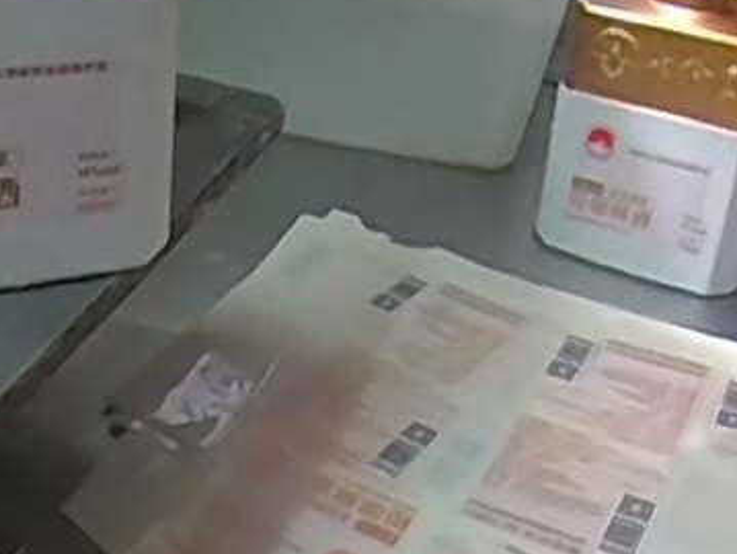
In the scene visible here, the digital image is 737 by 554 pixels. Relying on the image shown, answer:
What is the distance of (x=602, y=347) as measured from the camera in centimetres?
57.7

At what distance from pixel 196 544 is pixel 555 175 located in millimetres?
301

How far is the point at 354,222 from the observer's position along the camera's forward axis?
2.149 ft

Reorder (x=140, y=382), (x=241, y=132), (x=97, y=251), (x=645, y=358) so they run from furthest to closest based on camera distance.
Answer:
(x=645, y=358)
(x=140, y=382)
(x=241, y=132)
(x=97, y=251)

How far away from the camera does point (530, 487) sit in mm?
490

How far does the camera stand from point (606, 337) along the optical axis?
0.584 metres

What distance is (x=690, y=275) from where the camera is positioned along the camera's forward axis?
0.623 metres

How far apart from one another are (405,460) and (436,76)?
0.272m

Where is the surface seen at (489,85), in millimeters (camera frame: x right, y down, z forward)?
(68, -108, 688)

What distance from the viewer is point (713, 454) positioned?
0.511 metres

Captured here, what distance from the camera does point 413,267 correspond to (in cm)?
62.7

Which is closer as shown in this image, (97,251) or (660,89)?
(97,251)

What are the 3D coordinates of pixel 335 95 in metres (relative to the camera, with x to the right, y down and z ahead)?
(-0.020, -0.108, 0.725)

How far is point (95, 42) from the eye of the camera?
12.85 inches

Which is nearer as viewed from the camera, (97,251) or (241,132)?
(97,251)

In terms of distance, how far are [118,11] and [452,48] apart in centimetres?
37.0

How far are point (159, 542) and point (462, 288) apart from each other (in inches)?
9.25

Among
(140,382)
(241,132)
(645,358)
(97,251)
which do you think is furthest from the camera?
(645,358)

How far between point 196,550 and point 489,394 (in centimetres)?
16.2

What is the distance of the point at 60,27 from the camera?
0.319 metres

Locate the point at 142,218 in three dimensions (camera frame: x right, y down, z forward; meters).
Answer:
(-0.068, -0.017, 0.363)

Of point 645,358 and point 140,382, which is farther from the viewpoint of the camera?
point 645,358
